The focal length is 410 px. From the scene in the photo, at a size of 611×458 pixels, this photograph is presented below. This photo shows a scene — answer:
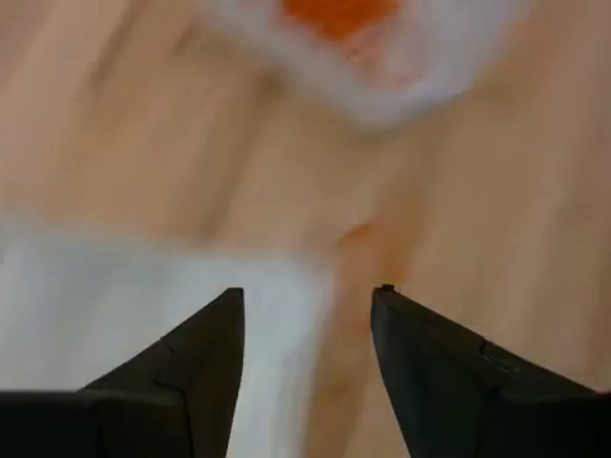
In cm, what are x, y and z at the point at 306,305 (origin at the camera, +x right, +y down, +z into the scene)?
(0.0, 5.2, 28.0)

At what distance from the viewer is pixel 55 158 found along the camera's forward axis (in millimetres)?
260

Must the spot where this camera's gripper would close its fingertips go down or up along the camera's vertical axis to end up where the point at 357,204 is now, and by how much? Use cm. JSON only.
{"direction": "up", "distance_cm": 3.8}

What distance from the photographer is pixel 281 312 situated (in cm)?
27.6

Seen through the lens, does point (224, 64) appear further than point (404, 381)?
Yes

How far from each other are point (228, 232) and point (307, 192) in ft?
0.20

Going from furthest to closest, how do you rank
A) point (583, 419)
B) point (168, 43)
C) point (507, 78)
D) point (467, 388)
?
point (507, 78), point (168, 43), point (467, 388), point (583, 419)

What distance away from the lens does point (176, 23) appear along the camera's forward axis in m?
0.29

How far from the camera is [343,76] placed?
304 mm

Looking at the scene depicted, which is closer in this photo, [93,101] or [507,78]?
[93,101]

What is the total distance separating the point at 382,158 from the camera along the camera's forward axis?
0.30 m

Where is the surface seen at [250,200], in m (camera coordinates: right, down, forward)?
(-0.039, -0.020, 0.282)

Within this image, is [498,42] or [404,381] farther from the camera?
[498,42]

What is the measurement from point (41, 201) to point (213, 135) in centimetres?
12.1

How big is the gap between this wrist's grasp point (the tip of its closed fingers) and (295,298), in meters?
0.17

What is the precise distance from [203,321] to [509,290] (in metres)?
0.28

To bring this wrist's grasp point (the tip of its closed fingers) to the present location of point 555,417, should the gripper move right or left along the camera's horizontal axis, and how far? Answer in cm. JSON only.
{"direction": "right", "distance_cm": 2.7}

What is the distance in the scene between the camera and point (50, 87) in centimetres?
26.5

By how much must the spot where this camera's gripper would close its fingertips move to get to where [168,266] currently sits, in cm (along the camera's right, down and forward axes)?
(-9.2, 0.5, 15.5)

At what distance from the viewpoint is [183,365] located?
0.06 metres

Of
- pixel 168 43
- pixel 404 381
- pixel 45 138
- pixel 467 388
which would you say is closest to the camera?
pixel 467 388

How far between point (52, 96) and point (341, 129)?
0.20 metres

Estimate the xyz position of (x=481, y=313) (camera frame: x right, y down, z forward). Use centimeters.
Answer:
(12.5, 6.0, 30.3)

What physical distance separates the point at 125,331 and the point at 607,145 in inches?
15.21

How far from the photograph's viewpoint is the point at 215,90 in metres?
0.29

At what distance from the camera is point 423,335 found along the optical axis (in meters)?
0.08

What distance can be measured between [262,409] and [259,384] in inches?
0.61
